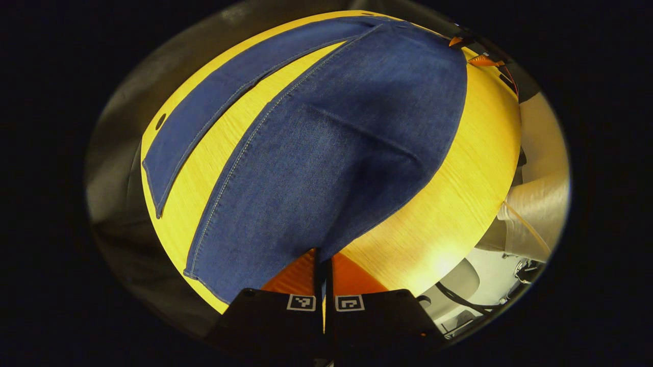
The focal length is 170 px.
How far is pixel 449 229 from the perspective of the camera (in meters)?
0.12

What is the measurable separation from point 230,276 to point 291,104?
22.4 cm

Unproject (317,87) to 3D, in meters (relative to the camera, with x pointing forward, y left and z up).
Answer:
(0.138, 0.009, 0.115)

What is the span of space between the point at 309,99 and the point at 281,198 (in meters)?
0.11

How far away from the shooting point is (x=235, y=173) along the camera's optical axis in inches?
5.74

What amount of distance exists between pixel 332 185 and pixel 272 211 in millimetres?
57

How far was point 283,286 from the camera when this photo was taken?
75 mm

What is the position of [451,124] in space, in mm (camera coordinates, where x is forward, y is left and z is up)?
(114, -124, 71)

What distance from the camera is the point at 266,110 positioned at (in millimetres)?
148

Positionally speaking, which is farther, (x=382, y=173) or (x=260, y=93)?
(x=260, y=93)

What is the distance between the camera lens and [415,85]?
0.12m

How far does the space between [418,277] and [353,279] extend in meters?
0.09

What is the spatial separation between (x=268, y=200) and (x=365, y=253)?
9.8 centimetres

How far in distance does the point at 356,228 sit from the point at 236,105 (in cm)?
21.1

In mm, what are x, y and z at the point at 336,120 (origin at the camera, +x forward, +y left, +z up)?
(132, -9, 67)

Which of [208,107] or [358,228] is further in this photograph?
[208,107]

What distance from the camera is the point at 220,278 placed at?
0.459 feet

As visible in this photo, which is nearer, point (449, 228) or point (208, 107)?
point (449, 228)

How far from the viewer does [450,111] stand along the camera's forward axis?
11.3cm

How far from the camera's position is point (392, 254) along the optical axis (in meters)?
0.12

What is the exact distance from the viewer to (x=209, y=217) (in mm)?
148
